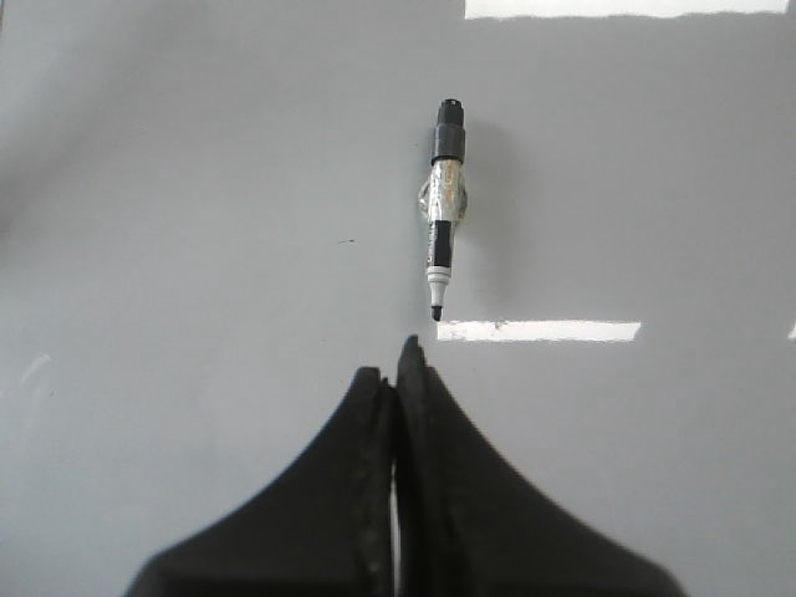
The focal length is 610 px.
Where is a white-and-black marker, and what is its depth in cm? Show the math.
Location: (443, 195)
Endpoints: (442, 101), (442, 302)
Size in pixels = 302 - 101 = 201 px
Actual size ≈ 12.3 cm
Depth = focal length × actual size / size in pixels = 610 × 12.3 / 201 = 37.3 cm
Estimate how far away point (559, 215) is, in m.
0.38
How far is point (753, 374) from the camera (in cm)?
36.3
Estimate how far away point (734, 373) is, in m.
0.36
